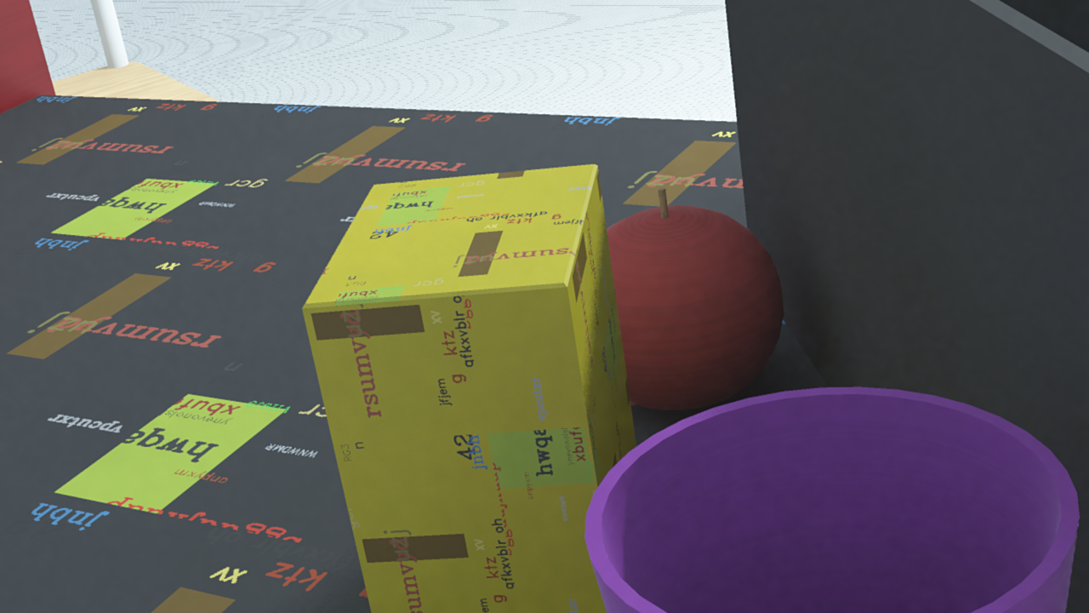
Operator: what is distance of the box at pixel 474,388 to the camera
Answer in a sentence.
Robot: Its depth is about 38.2 centimetres.
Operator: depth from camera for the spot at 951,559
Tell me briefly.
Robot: About 33.1 centimetres from the camera.
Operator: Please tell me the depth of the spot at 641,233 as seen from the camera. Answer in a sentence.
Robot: The depth is 53.6 centimetres.
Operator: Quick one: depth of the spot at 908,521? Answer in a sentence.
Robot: That's 33.6 centimetres.
